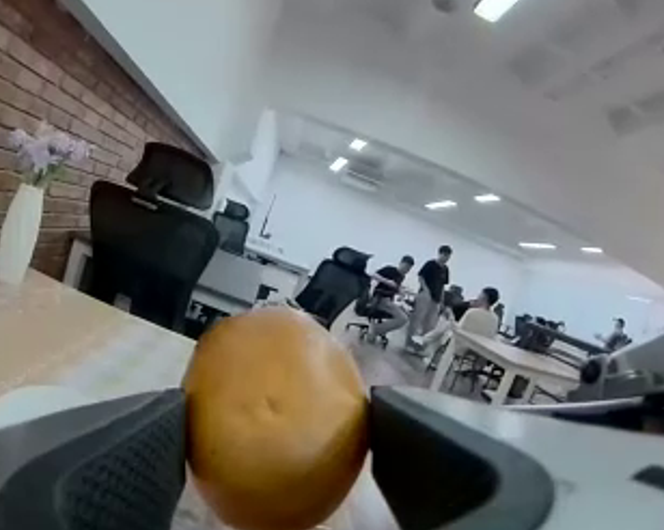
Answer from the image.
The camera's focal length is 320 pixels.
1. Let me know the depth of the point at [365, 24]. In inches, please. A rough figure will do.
I'd estimate 112 inches.
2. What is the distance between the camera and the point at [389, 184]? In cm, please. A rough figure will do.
It's 521 centimeters away.
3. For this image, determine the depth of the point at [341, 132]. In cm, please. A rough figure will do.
301 centimeters, roughly.
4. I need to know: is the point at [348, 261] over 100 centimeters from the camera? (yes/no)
Yes.
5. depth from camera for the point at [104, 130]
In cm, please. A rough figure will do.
Its depth is about 107 centimeters.
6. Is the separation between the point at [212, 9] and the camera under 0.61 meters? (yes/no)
No.
